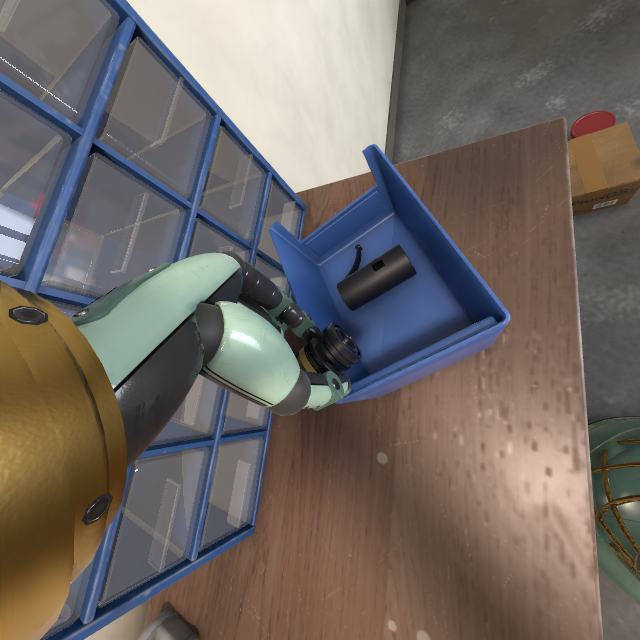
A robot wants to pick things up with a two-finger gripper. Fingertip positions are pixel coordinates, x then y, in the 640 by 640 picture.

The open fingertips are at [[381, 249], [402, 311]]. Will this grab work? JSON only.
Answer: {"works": true}

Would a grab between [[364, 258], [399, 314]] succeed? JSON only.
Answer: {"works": true}

